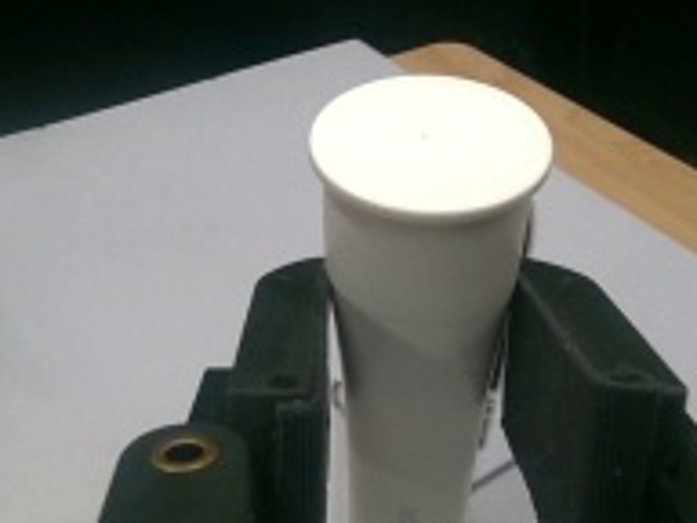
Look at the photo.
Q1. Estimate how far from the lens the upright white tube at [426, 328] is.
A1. 8.7 centimetres from the camera.

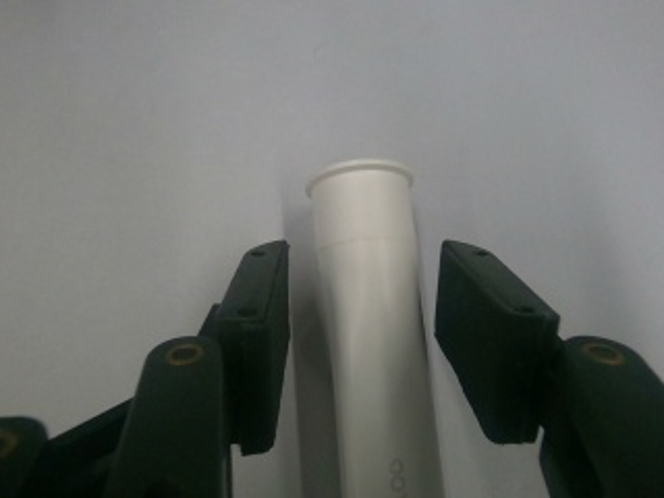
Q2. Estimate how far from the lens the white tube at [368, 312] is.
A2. 9.6 centimetres from the camera.

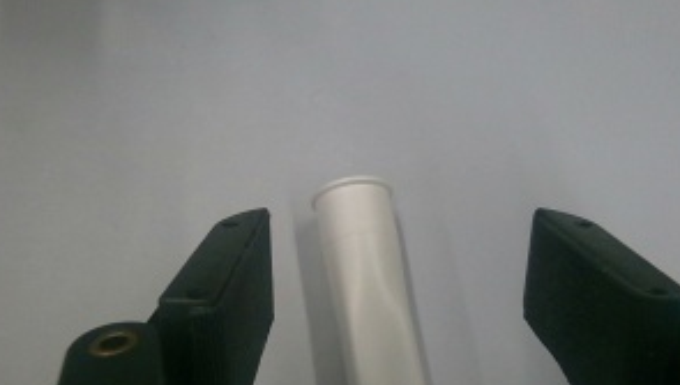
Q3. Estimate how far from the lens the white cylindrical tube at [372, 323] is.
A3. 13.6 centimetres from the camera.

